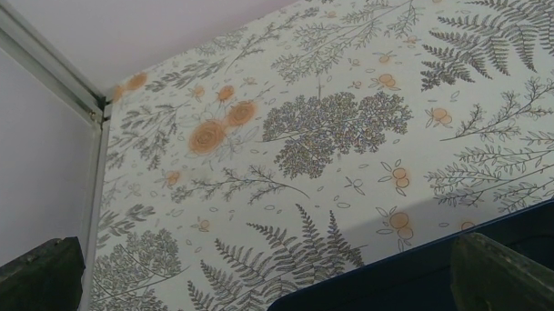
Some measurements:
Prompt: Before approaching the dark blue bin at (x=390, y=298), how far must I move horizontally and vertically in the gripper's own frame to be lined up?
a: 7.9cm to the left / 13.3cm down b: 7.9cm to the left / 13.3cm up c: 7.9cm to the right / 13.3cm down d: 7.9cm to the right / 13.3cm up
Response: c

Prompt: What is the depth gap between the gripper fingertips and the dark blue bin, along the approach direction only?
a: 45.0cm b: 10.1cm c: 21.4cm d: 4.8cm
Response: b

